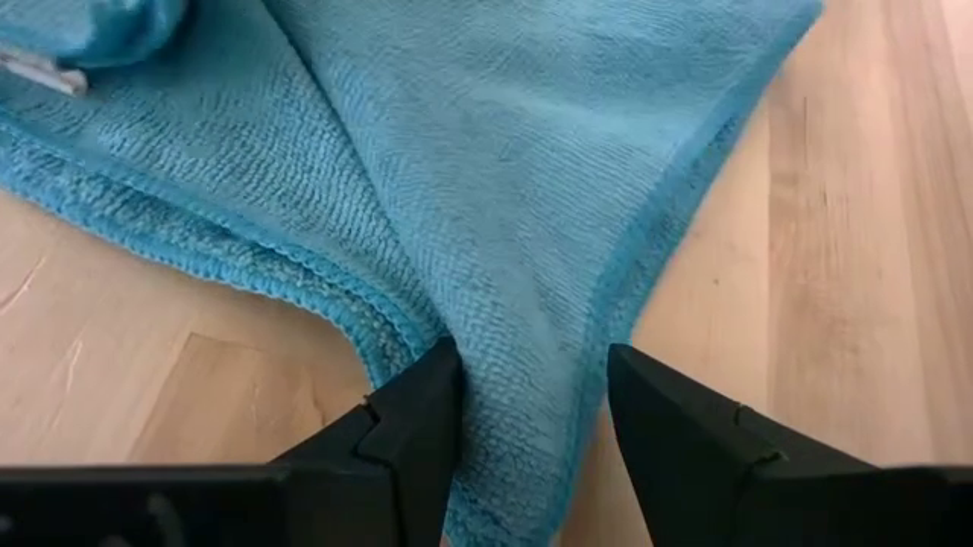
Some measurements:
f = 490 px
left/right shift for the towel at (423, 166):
1 in left.
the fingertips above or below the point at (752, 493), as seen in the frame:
Above.
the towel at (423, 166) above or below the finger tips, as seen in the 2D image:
Above.
